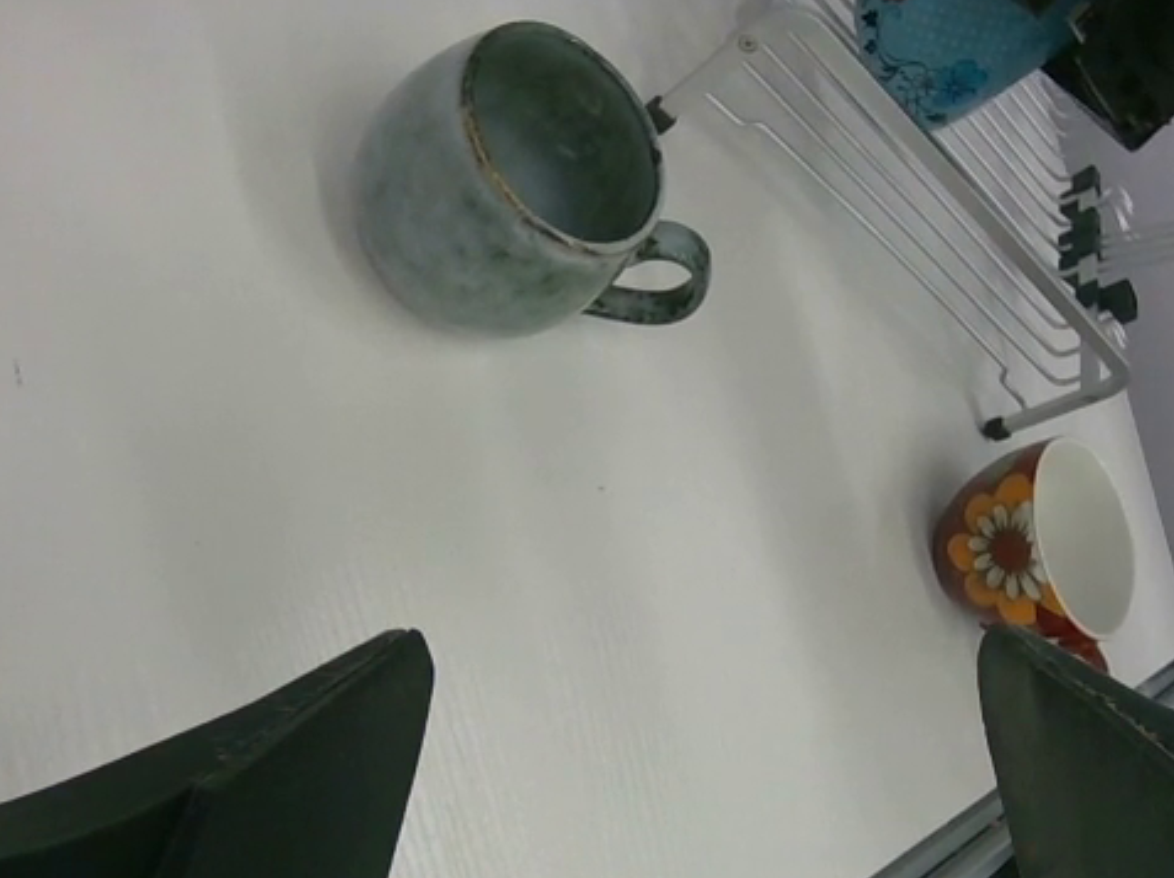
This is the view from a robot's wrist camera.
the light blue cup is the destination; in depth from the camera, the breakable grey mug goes farther
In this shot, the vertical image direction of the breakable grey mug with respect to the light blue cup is down.
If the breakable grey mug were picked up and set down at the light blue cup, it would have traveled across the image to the right.
